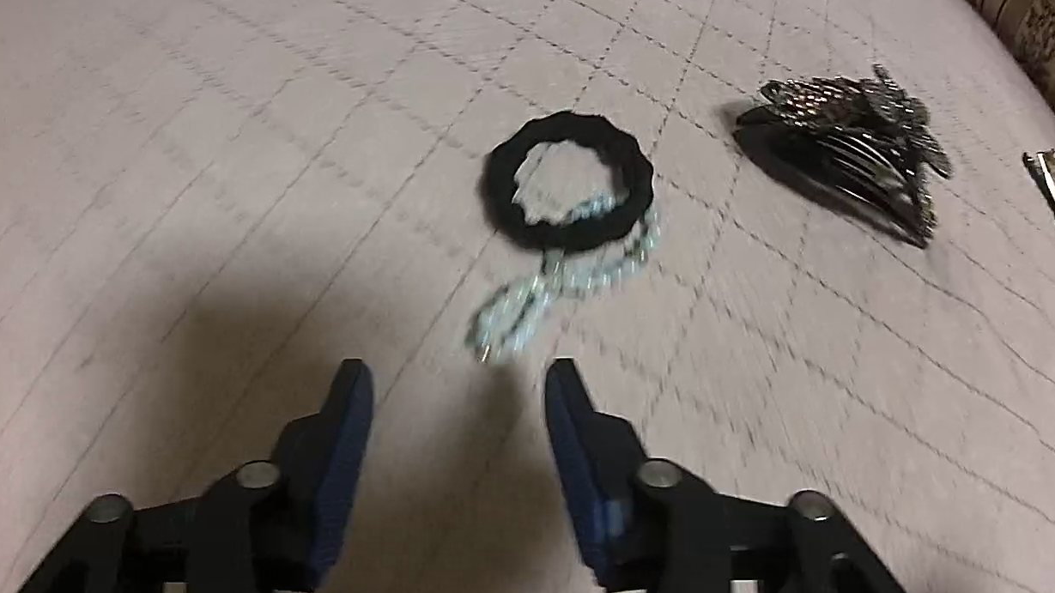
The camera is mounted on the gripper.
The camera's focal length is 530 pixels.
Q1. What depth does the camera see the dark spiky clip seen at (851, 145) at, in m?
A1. 0.152 m

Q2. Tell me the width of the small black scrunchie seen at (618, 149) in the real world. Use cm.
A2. 5.8 cm

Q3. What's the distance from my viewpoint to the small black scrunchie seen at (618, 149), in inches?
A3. 7.0 in

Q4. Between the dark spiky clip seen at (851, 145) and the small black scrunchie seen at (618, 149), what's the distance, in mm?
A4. 92 mm

